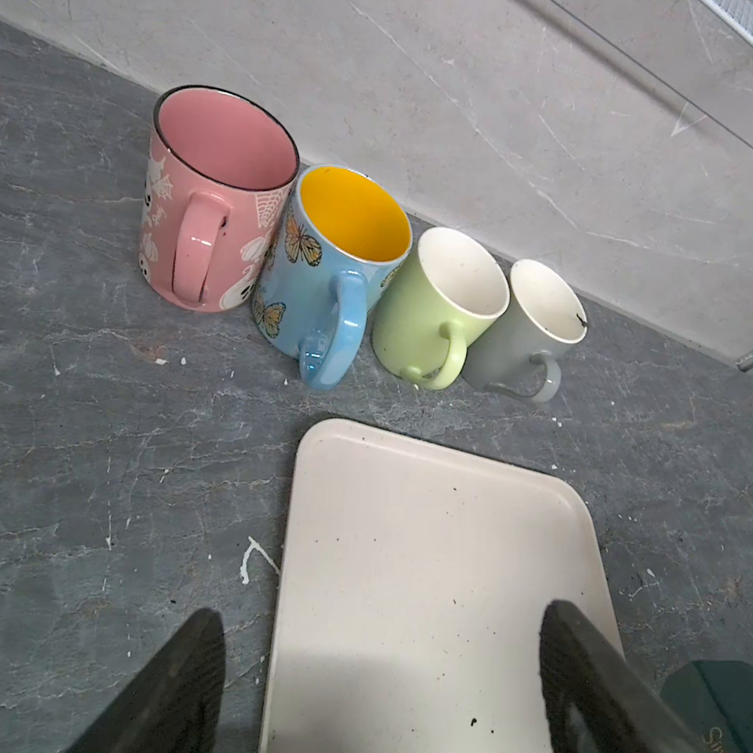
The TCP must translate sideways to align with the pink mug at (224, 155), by 11 centimetres left.
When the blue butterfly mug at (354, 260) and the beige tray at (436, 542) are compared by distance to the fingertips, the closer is the blue butterfly mug.
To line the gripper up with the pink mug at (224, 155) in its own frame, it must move 6 centimetres up.
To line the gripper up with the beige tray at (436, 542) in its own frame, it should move 4 centimetres right and 18 centimetres down.
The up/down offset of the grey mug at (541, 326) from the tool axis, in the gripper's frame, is 6 centimetres down.
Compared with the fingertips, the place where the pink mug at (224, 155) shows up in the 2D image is higher.
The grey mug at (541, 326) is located 32 centimetres from the end effector's fingertips.
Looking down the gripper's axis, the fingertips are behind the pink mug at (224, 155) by 30 centimetres.
